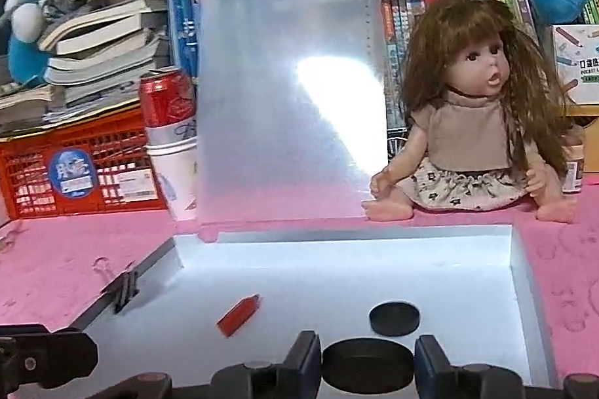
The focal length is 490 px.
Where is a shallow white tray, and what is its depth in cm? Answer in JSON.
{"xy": [346, 239], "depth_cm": 39.8}
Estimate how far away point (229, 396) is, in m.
0.081
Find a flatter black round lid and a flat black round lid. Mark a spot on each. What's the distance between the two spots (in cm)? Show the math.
Flatter black round lid: pixel (367, 360), depth ≈ 14.9 cm
Flat black round lid: pixel (393, 318), depth ≈ 31.7 cm
Gap across the image ≈ 2.5 cm
Depth gap = 31.7 − 14.9 = 16.8 cm
Distance = √(gap across the image² + depth gap²) = √(2.5² + 16.8²) = 17.0 cm
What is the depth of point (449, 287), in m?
0.353
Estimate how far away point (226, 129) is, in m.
0.547
